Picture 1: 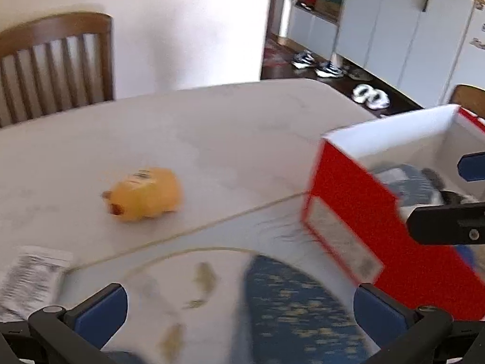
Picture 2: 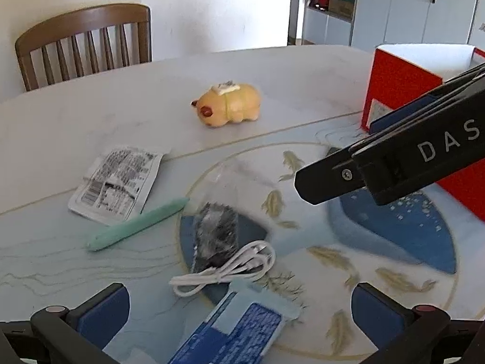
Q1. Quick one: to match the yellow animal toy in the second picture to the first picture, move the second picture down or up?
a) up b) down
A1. b)

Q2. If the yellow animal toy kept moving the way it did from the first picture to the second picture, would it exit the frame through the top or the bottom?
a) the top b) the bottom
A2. a)

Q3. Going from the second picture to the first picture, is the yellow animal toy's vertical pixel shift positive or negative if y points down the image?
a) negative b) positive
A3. b)

